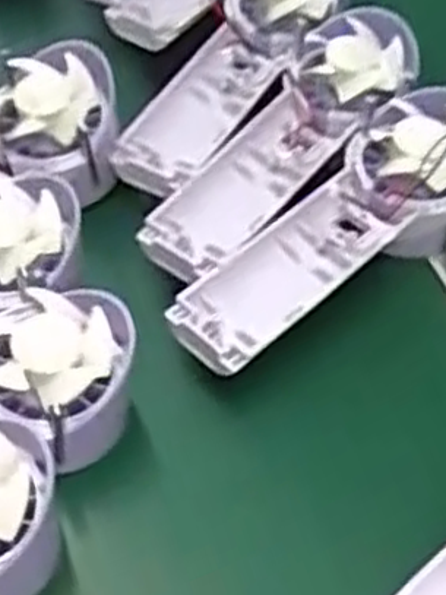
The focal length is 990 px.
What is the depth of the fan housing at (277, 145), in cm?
46.1
